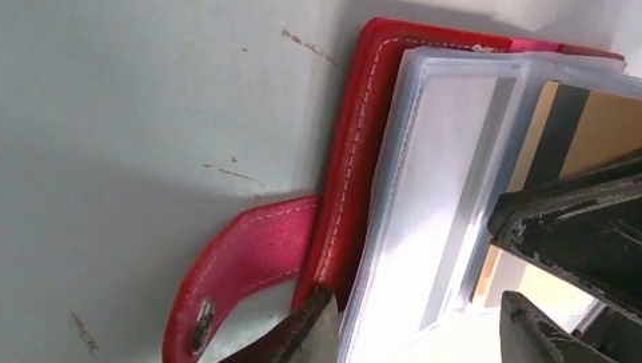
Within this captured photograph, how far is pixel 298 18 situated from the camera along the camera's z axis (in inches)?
4.46

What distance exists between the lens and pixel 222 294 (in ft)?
0.41

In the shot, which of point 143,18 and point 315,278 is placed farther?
point 315,278

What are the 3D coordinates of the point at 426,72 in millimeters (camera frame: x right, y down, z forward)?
(24, -25, 130)

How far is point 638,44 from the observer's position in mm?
250

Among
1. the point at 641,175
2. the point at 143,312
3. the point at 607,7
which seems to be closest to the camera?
the point at 143,312

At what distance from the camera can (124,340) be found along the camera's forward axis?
0.12m

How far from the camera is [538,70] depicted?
0.560 feet

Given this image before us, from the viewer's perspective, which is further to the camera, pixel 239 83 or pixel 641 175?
pixel 641 175

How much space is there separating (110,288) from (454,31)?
96 millimetres

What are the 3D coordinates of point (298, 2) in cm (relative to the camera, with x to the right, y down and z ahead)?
(-0.4, -3.3, 11.2)

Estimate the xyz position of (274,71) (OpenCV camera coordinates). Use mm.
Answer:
(-8, -21, 114)

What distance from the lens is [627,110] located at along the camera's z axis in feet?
0.65

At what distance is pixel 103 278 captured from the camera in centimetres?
10.7

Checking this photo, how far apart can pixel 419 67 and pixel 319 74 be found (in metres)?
0.02

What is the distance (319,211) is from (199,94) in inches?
1.71

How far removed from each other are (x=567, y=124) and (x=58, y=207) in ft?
0.50

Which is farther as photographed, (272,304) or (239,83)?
(272,304)

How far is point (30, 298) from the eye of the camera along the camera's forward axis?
99mm

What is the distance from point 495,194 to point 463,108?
0.05m

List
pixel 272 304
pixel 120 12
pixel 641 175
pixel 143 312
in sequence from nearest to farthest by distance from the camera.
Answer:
pixel 120 12
pixel 143 312
pixel 272 304
pixel 641 175

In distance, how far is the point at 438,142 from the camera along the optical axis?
14.6cm

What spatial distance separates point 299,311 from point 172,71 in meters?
0.06
